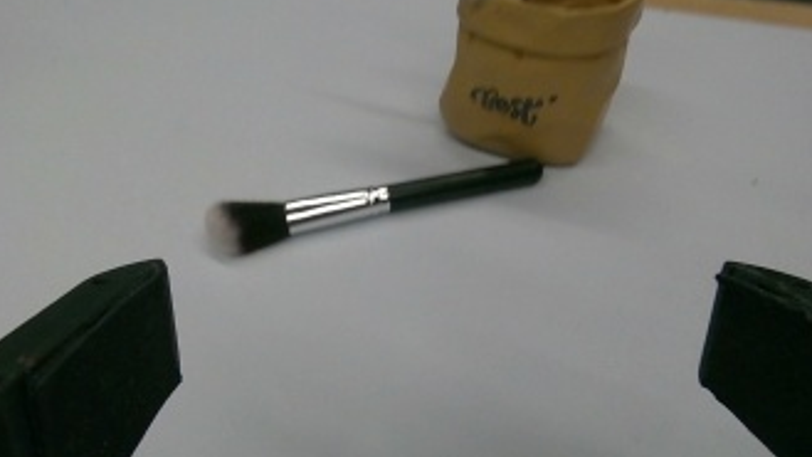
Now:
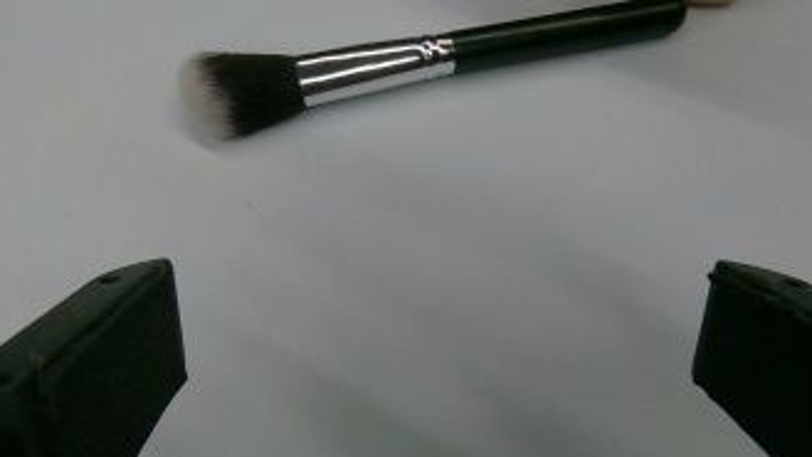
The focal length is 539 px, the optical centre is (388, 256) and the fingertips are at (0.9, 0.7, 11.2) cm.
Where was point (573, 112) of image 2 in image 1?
[473, 232]
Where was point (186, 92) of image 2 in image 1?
[210, 225]
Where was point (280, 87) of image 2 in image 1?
[273, 221]
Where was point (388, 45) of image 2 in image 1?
[345, 193]
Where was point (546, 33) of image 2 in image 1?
[450, 184]
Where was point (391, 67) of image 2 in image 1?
[347, 208]
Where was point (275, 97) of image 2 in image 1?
[269, 226]
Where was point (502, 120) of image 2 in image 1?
[424, 239]
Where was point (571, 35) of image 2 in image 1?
[467, 185]
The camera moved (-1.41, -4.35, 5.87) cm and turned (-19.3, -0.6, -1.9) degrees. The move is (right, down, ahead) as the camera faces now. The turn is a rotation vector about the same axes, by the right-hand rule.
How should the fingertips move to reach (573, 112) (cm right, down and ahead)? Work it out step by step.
Match in image 1: (473, 232)
Lens distortion: small
Corrected for the turn = (473, 232) rotated by (19.3, 0.6, 1.9) degrees = (489, 43)
Disparity in x = 489 - 573 = -84 px
Pixels from centre = 489 - 388 = 101 px
Depth = (focal length × move right - pixels from centre × move ahead) / disparity = (539 × (-1.41) - 101 × 5.87) / (-84) = (-759.99 - 592.87) / (-84) = -1352.86 / (-84) = 16.1 cm
Right of the camera = (x - centre x) × depth / focal length = (573 - 388) × 16.1 / 539 = 5.5 cm
Down from the camera = (y - centre y) × depth / focal length = (112 - 256) × 16.1 / 539 = -4.3 cm
From the fingertips = (right, down, depth) - fingertips = (5.5, -4.3, 16.1) - (0.9, 0.7, 11.2) = (4.6, -5.0, 4.9) cm
Between the fingers? no
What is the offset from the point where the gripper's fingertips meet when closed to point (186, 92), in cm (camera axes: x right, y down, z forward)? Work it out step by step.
Match in image 1: (210, 225)
Lens distortion: small
Corrected for the turn = (210, 225) rotated by (19.3, 0.6, 1.9) degrees = (206, 26)
Disparity in y = 26 - 92 = -66 px
Pixels from centre = 26 - 256 = -230 px
Depth = (focal length × move down - pixels from centre × move ahead) / disparity = (539 × (-4.35) - (-230) × 5.87) / (-66) = (-2344.65 - (-1350.1)) / (-66) = -994.55 / (-66) = 15.1 cm
Right of the camera = (x - centre x) × depth / focal length = (186 - 388) × 15.1 / 539 = -5.7 cm
Down from the camera = (y - centre y) × depth / focal length = (92 - 256) × 15.1 / 539 = -4.6 cm
From the fingertips = (right, down, depth) - fingertips = (-5.7, -4.6, 15.1) - (0.9, 0.7, 11.2) = (-6.6, -5.3, 3.9) cm
Between the fingers? no
